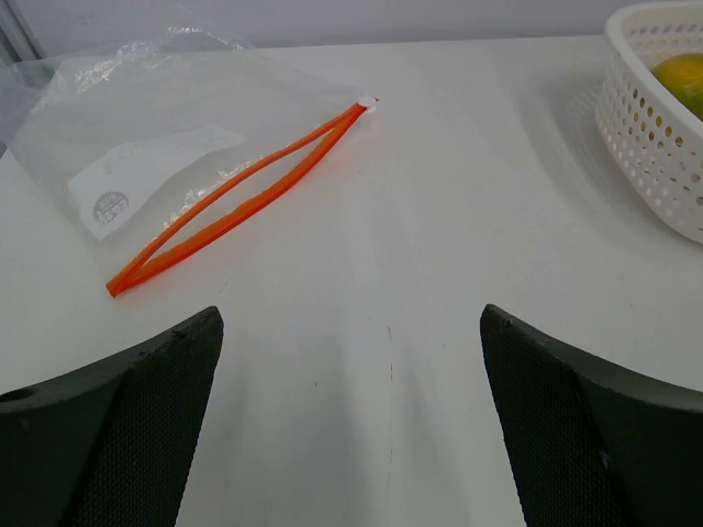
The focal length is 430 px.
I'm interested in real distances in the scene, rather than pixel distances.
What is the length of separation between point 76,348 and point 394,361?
194 millimetres

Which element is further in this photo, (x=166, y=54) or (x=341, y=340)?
(x=166, y=54)

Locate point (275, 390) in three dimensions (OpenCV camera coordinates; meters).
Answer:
(-0.046, 0.070, 0.245)

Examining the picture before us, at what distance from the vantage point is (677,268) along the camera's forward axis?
11.77 inches

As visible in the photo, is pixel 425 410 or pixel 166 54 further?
pixel 166 54

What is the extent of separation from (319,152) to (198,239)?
124mm

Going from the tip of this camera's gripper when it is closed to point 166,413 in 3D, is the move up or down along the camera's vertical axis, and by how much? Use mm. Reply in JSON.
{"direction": "down", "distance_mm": 19}

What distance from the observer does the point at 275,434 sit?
0.753ft

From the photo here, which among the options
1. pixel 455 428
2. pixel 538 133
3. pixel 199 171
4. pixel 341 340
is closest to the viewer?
pixel 455 428

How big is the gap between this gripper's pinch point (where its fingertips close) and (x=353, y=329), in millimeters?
121

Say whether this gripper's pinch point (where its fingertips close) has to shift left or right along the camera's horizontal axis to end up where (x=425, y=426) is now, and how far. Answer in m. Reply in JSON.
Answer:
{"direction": "right", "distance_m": 0.040}

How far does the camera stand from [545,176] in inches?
14.07

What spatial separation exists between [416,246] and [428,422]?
0.410 feet

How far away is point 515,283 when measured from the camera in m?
0.290

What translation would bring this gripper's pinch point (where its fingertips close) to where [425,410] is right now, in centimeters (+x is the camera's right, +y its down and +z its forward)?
(4.1, 6.2, 8.9)

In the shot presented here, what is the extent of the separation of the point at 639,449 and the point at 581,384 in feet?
0.060

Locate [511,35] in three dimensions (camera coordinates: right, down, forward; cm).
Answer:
(18.7, -27.7, 51.0)

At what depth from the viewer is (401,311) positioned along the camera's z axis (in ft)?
0.909

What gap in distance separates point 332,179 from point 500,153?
150 mm

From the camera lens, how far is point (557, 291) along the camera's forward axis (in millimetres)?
287

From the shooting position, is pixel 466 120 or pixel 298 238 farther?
pixel 466 120

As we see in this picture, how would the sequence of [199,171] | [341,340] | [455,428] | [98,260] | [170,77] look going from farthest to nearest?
[170,77] → [199,171] → [98,260] → [341,340] → [455,428]

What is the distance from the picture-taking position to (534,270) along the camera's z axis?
0.298 meters

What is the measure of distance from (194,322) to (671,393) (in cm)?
11.9

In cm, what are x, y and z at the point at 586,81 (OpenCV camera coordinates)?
(24.2, -19.5, 44.7)

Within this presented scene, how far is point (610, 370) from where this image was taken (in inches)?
3.64

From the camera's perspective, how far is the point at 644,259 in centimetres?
30.4
